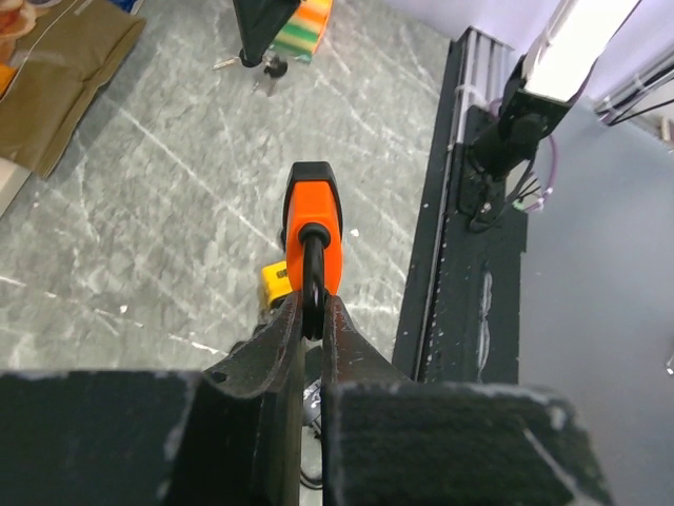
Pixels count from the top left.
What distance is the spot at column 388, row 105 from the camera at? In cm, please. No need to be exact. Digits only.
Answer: 57
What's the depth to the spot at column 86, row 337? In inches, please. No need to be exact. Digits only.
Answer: 13
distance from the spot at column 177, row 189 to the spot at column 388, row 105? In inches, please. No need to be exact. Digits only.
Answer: 12
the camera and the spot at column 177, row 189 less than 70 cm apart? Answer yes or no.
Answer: Yes
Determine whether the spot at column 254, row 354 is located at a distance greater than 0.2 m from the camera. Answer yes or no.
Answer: No
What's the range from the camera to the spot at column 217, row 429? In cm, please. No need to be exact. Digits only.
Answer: 4
